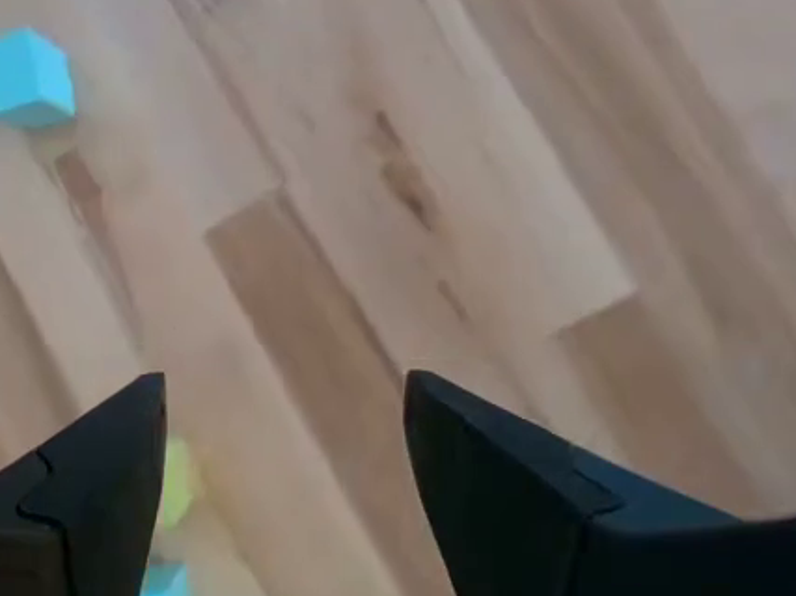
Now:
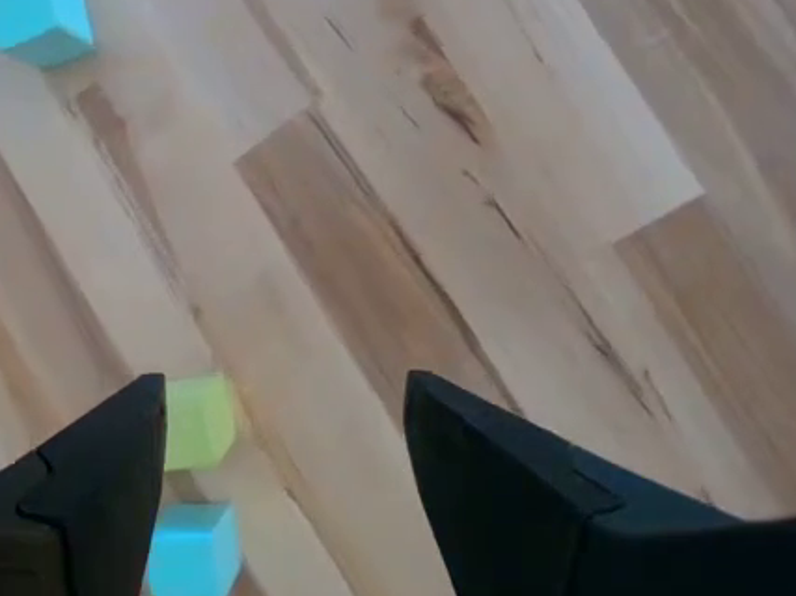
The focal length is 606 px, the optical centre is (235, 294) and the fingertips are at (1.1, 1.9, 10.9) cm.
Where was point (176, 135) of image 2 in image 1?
[149, 204]
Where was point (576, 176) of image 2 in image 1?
[522, 267]
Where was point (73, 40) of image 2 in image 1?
[55, 110]
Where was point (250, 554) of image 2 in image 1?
out of view
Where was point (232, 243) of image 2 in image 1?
[197, 311]
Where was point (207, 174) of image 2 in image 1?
[177, 244]
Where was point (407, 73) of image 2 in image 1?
[369, 162]
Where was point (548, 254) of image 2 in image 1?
[495, 337]
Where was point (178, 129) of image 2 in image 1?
[151, 199]
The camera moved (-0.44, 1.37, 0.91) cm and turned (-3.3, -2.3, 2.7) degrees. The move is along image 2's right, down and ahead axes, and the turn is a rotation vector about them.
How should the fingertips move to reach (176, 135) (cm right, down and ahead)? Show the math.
In image 1: (149, 204)
Lens distortion: small
With the camera's turn undone = (149, 204) rotated by (3.3, 2.3, -2.7) degrees = (168, 172)
Shift in y = 172 - 135 = 37 px
Pixels from centre = 172 - 294 = -122 px
Depth = (focal length × move down - pixels from centre × move ahead) / shift = (606 × 1.37 - (-122) × 0.91) / 37 = (830.22 - (-111.02)) / 37 = 941.24 / 37 = 25.4 cm
Right of the camera = (x - centre x) × depth / focal length = (176 - 235) × 25.4 / 606 = -2.5 cm
Down from the camera = (y - centre y) × depth / focal length = (135 - 294) × 25.4 / 606 = -6.7 cm
Offset = (right, down, depth) - fingertips = (-2.5, -6.7, 25.4) - (1.1, 1.9, 10.9) = (-3.6, -8.6, 14.5) cm
Would the fingertips close on that exact spot? no
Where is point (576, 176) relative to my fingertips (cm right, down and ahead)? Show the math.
In image 1: (522, 267)
Lens distortion: small
With the camera's turn undone = (522, 267) rotated by (3.3, 2.3, -2.7) degrees = (551, 217)
Shift in y = 217 - 176 = 41 px
Pixels from centre = 217 - 294 = -77 px
Depth = (focal length × move down - pixels from centre × move ahead) / shift = (606 × 1.37 - (-77) × 0.91) / 41 = (830.22 - (-70.07)) / 41 = 900.29 / 41 = 22.0 cm
Right of the camera ≈ 12.5 cm
Down from the camera ≈ -4.4 cm
Offset = (right, down, depth) - fingertips = (12.5, -4.4, 22.0) - (1.1, 1.9, 10.9) = (11.4, -6.3, 11.1) cm
Would the fingertips close on that exact spot? no
